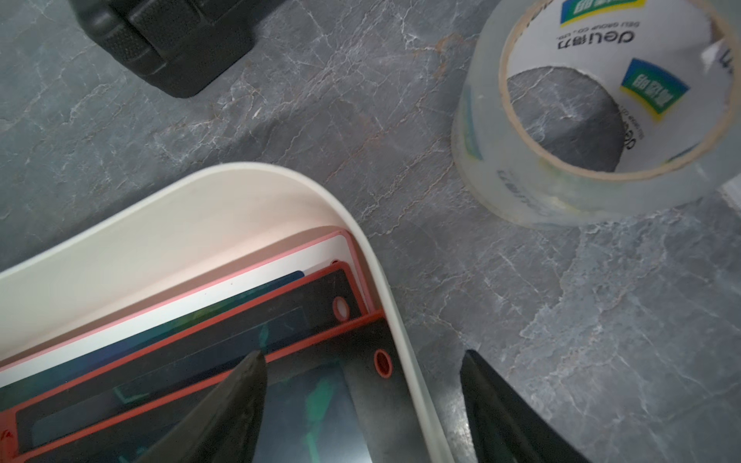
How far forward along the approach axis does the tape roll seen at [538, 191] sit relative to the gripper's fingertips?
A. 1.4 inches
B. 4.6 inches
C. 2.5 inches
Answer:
A
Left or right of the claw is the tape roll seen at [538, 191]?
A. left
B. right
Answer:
B
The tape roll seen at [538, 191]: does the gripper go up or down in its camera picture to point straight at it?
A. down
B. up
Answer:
B
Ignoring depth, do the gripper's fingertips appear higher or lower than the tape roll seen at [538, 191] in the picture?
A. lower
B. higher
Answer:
A
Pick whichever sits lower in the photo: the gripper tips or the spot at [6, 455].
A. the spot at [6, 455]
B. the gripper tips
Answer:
A
